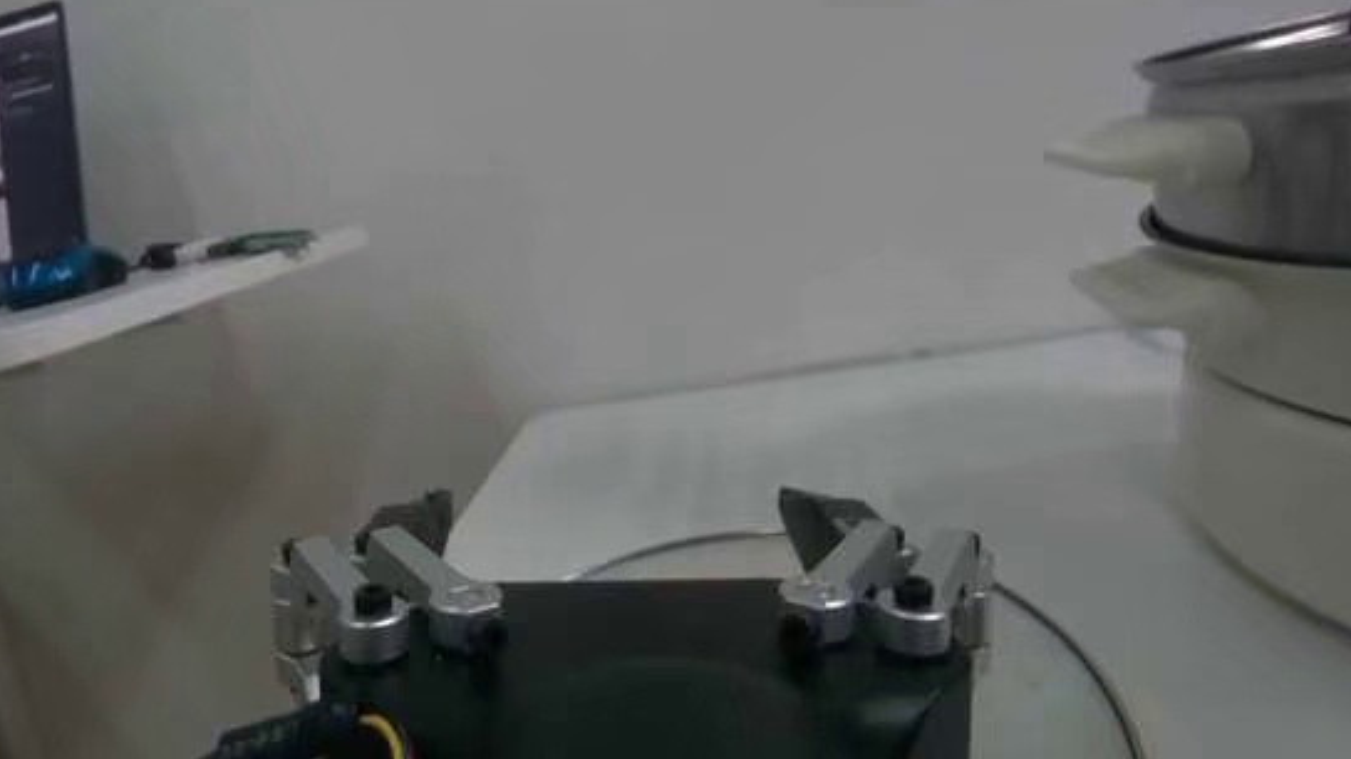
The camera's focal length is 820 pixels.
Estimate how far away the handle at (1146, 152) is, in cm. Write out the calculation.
Real size: about 7.6 cm
Endpoints: (1047, 152), (1250, 152)
Size in the image = 1250 - 1047 = 203 px
Distance from the camera = focal length * real size / size in the image = 820 * 7.6 / 203 = 30.7 cm
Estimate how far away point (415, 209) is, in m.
0.771
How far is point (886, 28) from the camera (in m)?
0.645
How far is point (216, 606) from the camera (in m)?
0.943
